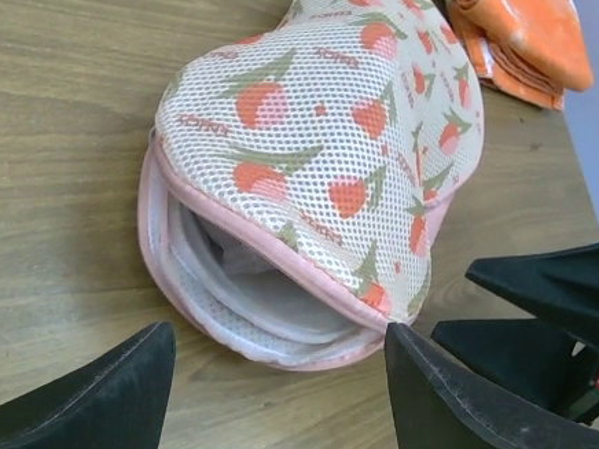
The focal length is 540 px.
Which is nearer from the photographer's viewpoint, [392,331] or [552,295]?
[392,331]

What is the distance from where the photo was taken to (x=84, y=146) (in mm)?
253

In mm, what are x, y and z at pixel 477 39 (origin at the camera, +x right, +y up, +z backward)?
(166, 172, -514)

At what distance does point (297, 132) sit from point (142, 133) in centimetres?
8.9

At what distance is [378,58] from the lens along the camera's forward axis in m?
0.273

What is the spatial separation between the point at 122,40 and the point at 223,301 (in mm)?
153

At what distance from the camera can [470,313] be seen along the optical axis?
1.357ft

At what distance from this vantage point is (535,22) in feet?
1.788

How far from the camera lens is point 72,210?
23.9 cm

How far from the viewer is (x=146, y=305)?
246mm

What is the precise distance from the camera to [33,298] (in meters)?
0.217

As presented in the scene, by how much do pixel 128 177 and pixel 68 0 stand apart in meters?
0.093

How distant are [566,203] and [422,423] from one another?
0.566 metres

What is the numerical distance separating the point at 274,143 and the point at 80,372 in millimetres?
143

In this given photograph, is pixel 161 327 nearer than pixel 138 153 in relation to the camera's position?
Yes

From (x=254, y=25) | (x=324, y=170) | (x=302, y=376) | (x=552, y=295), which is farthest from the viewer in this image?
(x=254, y=25)

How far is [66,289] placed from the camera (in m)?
0.226

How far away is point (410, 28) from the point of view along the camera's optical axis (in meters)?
0.330

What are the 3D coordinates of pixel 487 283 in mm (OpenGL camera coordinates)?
(94, -30, -266)

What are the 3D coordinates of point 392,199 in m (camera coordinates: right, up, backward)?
(0.043, 0.011, -0.253)

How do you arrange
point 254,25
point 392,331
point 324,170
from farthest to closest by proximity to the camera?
point 254,25, point 324,170, point 392,331

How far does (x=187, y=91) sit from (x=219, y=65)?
0.023 meters

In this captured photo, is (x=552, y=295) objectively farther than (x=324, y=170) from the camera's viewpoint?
Yes
